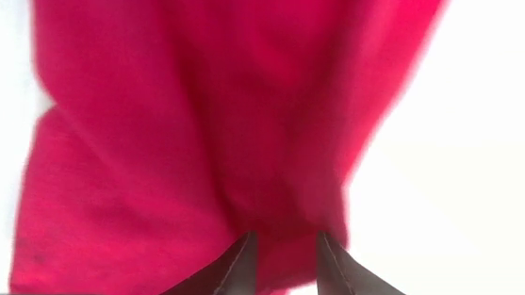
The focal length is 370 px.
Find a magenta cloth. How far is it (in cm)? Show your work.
Pixel: (220, 108)
Edge pixels: (35, 57), (345, 189)
Span in the image = sqrt((345 - 35)^2 + (189 - 57)^2) = 337 px
Physical span: about 13.8 cm
Distance from the camera = focal length * physical span / span in the image = 370 * 13.8 / 337 = 15.2 cm
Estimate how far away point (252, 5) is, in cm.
14.5
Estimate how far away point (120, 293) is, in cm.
17.8
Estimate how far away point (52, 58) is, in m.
0.141
